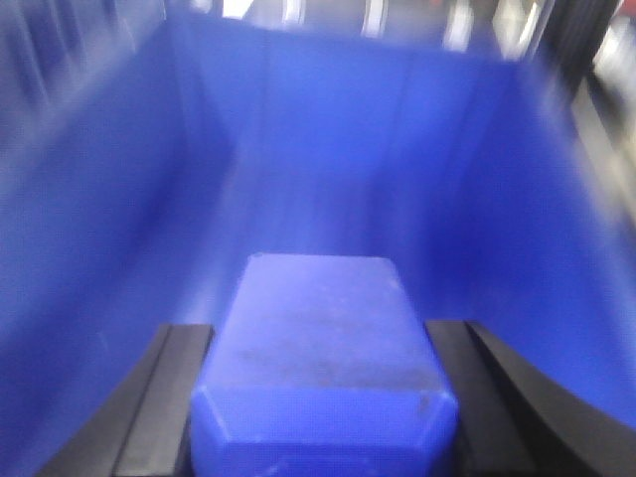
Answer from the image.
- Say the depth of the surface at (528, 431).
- 0.075 m.
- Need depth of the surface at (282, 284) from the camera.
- 0.105 m.
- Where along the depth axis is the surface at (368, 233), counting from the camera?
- 0.495 m.
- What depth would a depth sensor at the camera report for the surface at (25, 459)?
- 0.321 m.
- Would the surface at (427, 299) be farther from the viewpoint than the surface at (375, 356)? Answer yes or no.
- Yes.
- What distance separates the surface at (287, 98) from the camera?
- 0.491 m.
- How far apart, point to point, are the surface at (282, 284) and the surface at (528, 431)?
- 0.053 m.
